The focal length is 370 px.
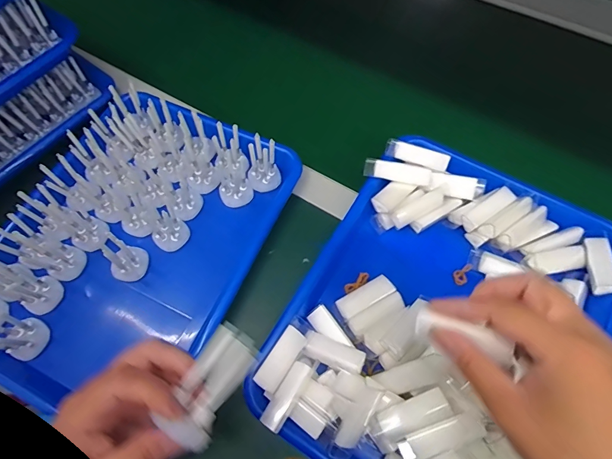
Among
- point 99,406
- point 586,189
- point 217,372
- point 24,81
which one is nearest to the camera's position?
point 99,406

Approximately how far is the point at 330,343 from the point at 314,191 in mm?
172

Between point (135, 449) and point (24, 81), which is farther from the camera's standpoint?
point (24, 81)

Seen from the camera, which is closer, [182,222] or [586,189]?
[182,222]

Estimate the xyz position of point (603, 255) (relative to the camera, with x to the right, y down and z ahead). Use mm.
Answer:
(274, 25, 375)

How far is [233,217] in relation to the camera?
402 millimetres

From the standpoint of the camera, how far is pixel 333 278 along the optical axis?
0.37m

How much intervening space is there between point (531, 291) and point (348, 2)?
2.919ft

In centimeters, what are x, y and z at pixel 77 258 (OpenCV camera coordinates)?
(-23.4, 3.0, 35.7)

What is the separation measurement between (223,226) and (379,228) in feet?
0.55

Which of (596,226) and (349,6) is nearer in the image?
(596,226)

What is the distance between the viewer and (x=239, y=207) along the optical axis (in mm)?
402

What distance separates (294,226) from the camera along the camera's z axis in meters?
0.41

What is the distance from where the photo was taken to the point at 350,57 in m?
0.99

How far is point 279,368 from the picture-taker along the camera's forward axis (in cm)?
31.3

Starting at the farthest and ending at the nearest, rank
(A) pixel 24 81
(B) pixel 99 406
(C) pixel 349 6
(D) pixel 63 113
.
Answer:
(C) pixel 349 6, (D) pixel 63 113, (A) pixel 24 81, (B) pixel 99 406

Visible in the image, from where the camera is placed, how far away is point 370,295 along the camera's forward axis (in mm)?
359

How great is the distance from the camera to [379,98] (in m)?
1.11

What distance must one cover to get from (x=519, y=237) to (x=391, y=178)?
0.13 m

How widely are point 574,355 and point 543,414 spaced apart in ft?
0.10

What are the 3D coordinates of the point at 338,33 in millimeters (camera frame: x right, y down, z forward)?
(78, -488, 936)

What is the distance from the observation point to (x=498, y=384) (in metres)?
0.21

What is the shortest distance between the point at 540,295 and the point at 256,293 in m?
0.25
